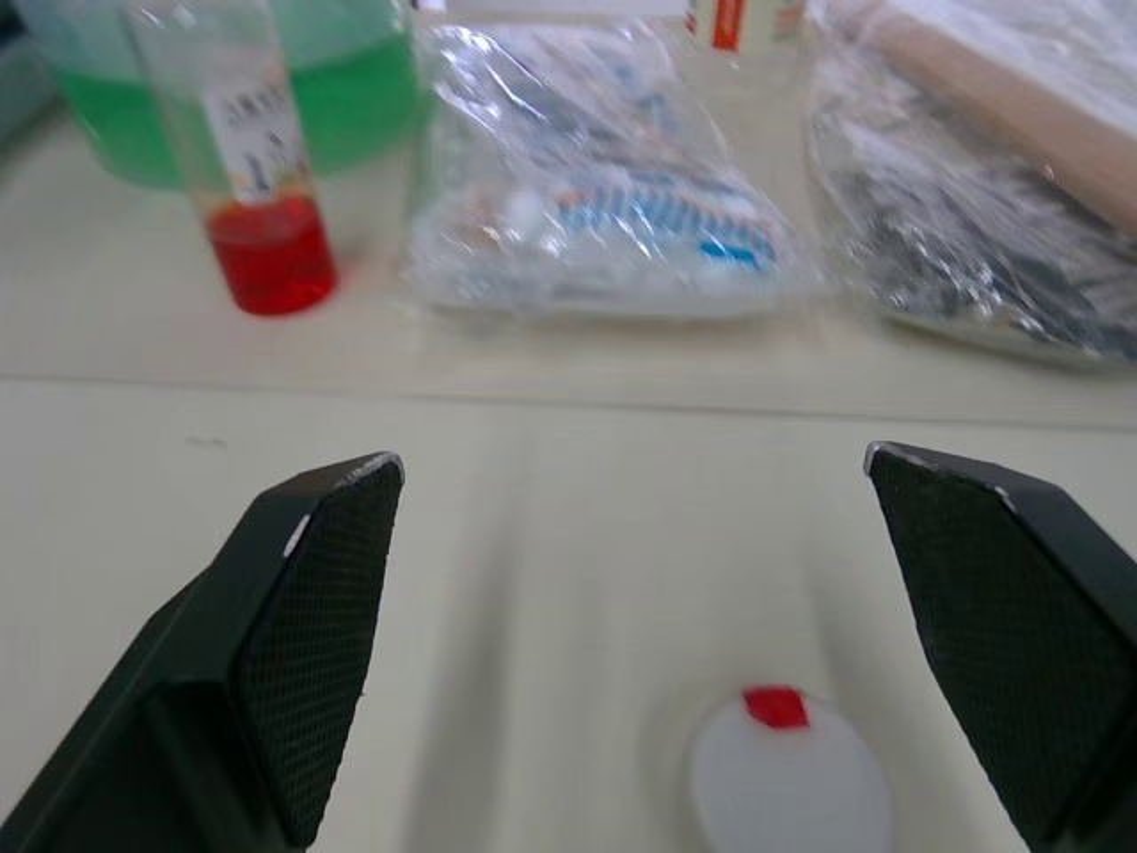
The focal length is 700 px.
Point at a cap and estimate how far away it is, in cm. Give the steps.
Location: (791, 779)
Edge pixels: (684, 767), (882, 767)
Size in pixels = 882 - 684 = 198 px
Actual size ~ 3.5 cm
Depth = focal length * actual size / size in pixels = 700 * 3.5 / 198 = 12.4 cm
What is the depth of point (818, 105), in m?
0.298
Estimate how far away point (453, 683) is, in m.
0.144
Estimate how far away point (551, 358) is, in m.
0.216
